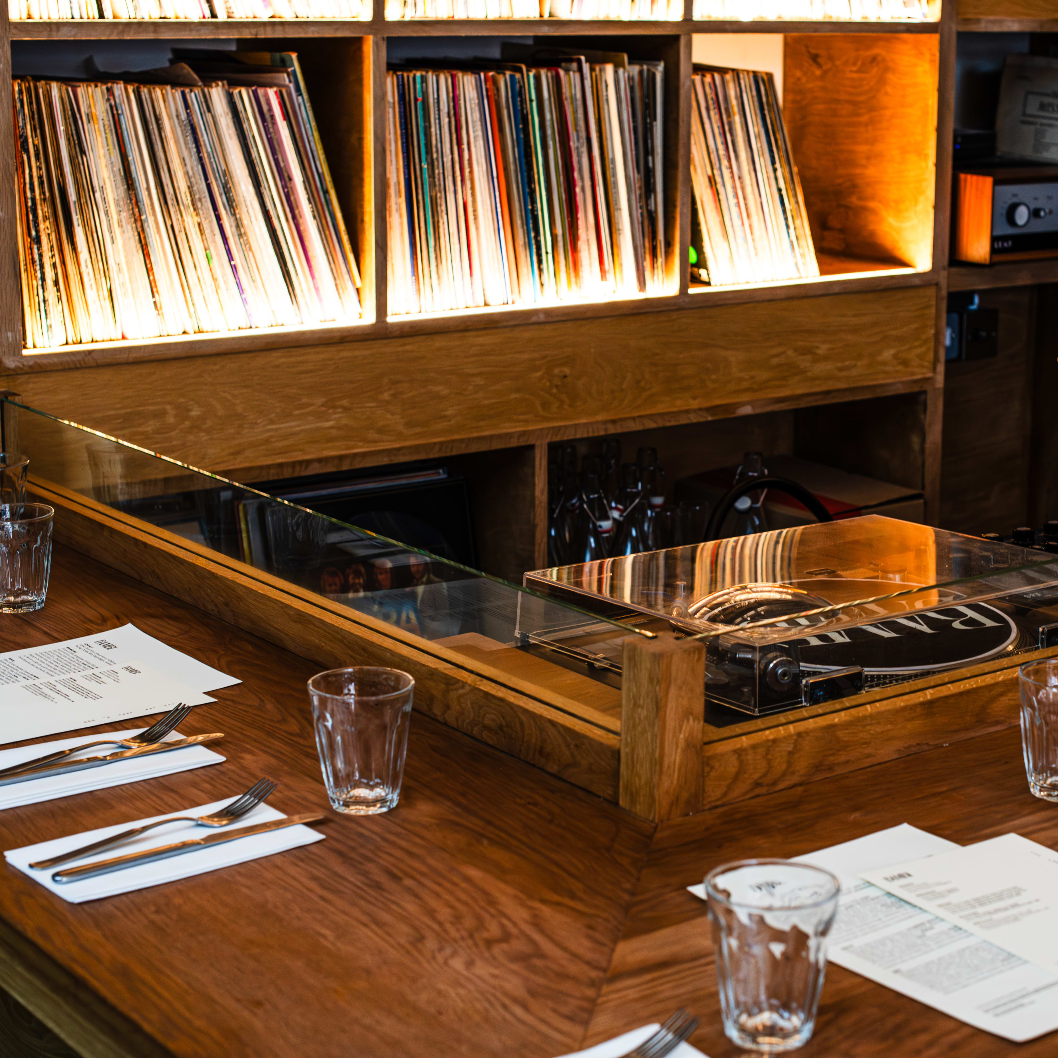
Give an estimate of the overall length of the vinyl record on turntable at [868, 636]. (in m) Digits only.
0.29
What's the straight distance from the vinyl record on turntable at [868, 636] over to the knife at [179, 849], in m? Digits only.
0.61
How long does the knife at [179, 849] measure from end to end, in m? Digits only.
0.21
